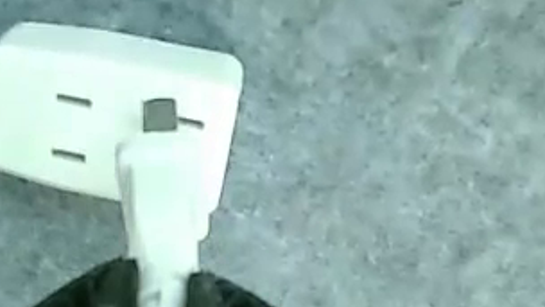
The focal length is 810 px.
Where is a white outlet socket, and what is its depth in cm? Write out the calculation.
Position in the image: (60, 94)
Edge pixels: (78, 191), (108, 32)
Span in the image = sqrt((108 - 78)^2 + (191 - 32)^2) = 162 px
True span ≈ 3.2 cm
Depth = focal length * true span / span in the image = 810 * 3.2 / 162 = 16.0 cm
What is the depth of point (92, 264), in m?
0.190
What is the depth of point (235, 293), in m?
0.123
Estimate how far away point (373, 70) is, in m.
0.169
